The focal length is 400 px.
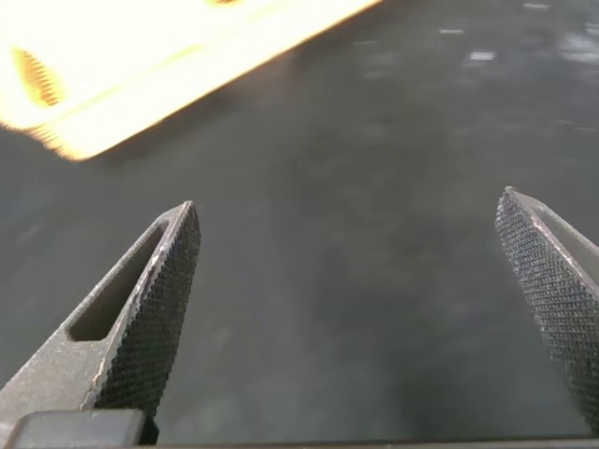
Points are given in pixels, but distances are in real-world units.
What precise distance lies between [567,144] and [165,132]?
34.2cm

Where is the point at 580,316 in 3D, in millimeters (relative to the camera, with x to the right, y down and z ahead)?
(59, 19, 82)

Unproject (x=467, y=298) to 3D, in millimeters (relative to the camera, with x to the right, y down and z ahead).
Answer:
(128, 56, 301)

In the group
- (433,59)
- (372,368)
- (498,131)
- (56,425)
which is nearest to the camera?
(56,425)

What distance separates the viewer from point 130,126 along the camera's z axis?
36.0 centimetres

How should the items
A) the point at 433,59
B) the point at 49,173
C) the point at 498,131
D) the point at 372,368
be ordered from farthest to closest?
the point at 49,173 > the point at 433,59 > the point at 498,131 > the point at 372,368

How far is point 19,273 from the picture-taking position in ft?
1.17

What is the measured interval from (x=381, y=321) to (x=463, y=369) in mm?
68

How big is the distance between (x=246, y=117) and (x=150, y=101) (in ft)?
0.27

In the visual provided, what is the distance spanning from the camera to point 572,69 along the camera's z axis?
328mm

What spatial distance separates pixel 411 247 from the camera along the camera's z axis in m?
0.32

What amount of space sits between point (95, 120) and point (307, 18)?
7.70 inches

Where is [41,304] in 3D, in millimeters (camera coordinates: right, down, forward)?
(-217, 68, 347)

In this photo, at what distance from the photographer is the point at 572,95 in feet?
1.06

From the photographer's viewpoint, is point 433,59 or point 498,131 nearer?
point 498,131

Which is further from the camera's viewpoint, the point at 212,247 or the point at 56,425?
the point at 212,247

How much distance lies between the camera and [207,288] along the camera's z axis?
0.33 metres

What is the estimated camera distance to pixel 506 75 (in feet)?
1.10

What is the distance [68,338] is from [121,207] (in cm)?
30.4

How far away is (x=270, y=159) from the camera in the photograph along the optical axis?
0.35 meters

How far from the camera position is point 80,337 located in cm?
7.9

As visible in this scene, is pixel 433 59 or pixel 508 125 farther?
pixel 433 59

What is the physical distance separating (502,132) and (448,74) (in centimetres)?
6.9
